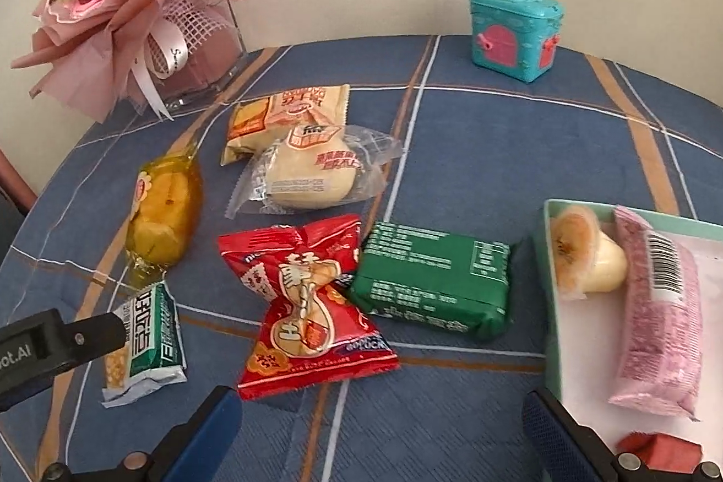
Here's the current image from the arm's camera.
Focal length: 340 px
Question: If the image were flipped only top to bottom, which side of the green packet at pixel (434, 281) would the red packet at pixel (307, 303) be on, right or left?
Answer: left

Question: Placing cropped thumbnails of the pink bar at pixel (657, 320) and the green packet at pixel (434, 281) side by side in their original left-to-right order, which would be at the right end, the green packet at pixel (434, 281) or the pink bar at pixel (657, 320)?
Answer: the pink bar

